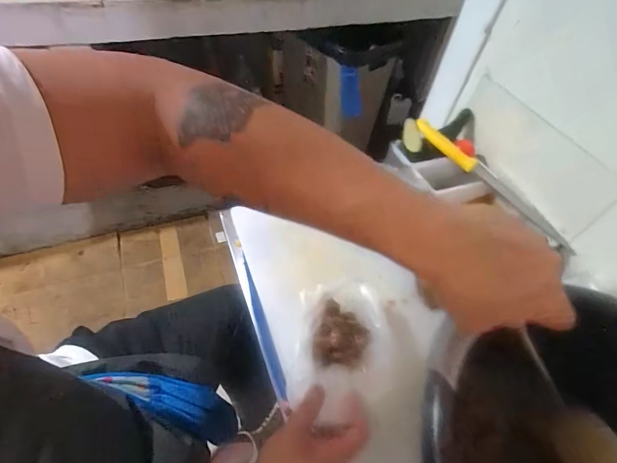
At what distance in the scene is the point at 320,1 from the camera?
3.573 feet

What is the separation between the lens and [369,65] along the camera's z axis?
49.63 inches

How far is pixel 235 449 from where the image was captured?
48.5cm

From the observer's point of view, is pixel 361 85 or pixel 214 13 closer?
pixel 214 13

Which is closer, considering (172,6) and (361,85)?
(172,6)

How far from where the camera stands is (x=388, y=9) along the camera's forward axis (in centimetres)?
119.9

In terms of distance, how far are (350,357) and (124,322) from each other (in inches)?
15.59

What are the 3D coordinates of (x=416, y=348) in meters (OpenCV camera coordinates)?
(0.161, 0.174, 0.503)

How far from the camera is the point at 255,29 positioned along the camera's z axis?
1.106 metres

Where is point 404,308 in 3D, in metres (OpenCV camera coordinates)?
(0.150, 0.120, 0.525)

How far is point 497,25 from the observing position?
55.6cm

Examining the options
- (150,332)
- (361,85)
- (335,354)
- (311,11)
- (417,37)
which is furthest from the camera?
(361,85)

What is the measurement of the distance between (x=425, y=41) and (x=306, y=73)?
1.474ft

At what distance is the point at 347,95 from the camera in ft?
4.621

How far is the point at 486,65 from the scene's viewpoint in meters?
0.597

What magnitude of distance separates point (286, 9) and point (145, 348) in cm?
105.6

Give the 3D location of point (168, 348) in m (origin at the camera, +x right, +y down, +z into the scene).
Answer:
(-0.229, 0.191, 0.552)

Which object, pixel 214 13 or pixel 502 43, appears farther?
pixel 214 13

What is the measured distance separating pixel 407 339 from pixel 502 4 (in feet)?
1.822

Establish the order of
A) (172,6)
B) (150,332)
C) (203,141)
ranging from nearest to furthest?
(203,141), (150,332), (172,6)

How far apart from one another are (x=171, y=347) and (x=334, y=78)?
1.166m

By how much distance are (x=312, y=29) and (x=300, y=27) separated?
0.045m

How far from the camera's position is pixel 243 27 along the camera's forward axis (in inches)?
43.19
